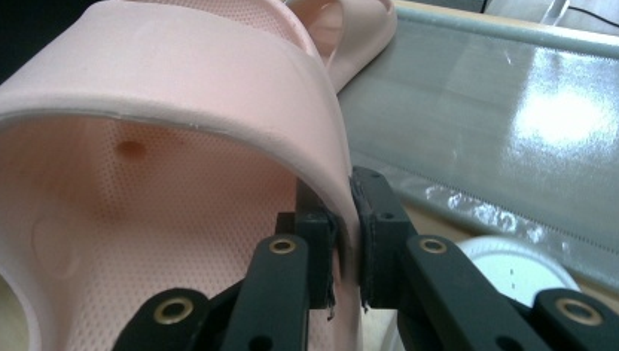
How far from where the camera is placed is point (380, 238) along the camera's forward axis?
73 mm

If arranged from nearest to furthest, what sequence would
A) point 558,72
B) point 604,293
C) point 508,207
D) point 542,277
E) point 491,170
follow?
point 542,277 < point 604,293 < point 508,207 < point 491,170 < point 558,72

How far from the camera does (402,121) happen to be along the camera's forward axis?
30.3 centimetres

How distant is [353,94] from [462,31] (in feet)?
0.53

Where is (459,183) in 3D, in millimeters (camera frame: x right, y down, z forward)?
(118, 6, 255)

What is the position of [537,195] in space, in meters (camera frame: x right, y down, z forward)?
(0.172, 0.015, 0.241)

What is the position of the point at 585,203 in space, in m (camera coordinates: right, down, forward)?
(0.200, 0.020, 0.232)

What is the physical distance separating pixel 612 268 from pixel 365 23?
279 millimetres

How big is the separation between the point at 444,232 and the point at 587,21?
1.73 m

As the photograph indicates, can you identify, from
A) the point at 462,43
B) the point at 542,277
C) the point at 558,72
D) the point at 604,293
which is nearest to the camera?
the point at 542,277

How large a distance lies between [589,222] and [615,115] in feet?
0.39

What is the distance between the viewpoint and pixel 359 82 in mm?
343

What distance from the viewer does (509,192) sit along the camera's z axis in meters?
0.24

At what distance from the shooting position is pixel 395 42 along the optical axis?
0.38 metres

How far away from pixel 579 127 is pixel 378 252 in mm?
298

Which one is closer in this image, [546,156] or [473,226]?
[473,226]

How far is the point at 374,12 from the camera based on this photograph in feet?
1.11

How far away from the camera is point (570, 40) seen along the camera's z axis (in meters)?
0.34

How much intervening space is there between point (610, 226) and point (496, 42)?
225 millimetres

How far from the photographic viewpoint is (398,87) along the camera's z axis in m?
0.33

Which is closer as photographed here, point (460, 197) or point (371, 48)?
point (460, 197)

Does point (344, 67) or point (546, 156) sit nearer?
point (546, 156)

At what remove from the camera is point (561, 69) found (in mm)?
316
